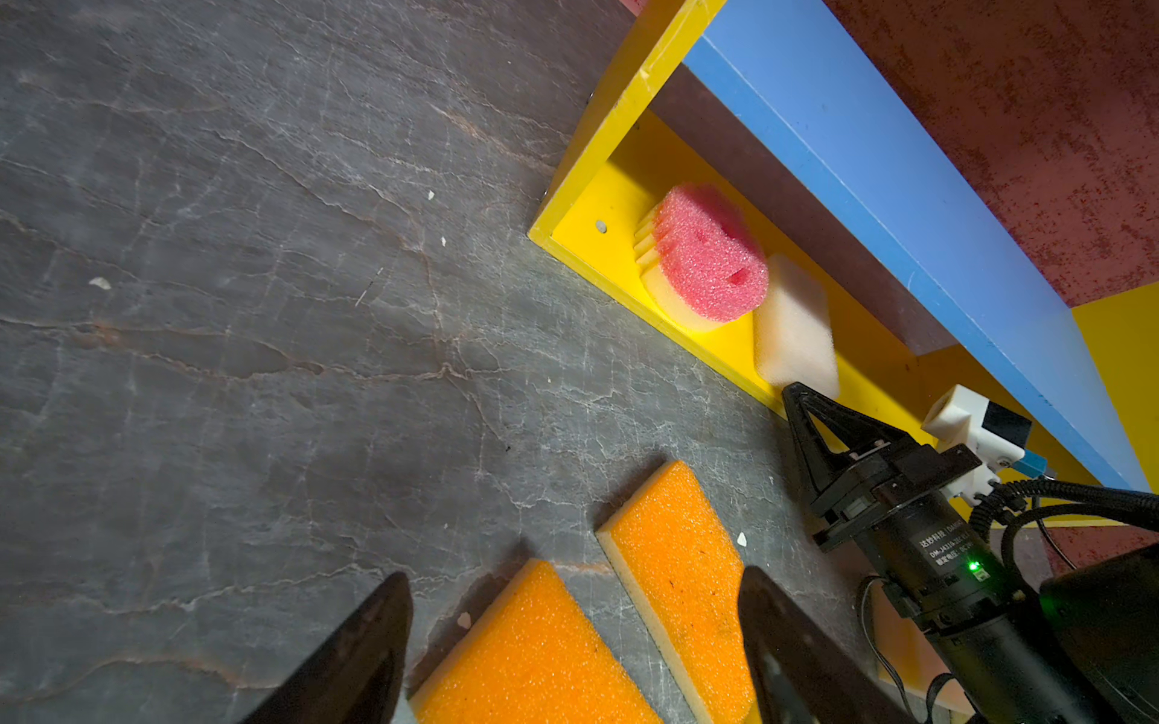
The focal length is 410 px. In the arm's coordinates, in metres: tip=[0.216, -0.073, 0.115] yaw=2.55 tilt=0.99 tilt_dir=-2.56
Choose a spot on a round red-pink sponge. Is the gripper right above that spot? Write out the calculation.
Round red-pink sponge: at (708, 257)
Going straight down, the gripper lands at: (445, 574)
Gap right in the picture ≈ 0.143 m
Gap up in the picture ≈ 0.182 m
Picture right, in the arm's axes = (cos(yaw), sin(yaw)) = (cos(2.55), sin(2.55)) = (-0.830, 0.558)
Picture up, in the arm's axes = (-sin(yaw), cos(yaw)) = (-0.558, -0.830)
Move = gap right * picture right + gap up * picture up = 0.143 * (-0.830, 0.558) + 0.182 * (-0.558, -0.830) = (-0.220, -0.071) m
Goal = tip + move = (0.216, -0.073) + (-0.220, -0.071) = (-0.004, -0.144) m
Distance to move = sqrt((-0.220)^2 + (-0.071)^2) = 0.231 m
Lined up (within 0.02 m)? 0.231 >= 0.02, so no
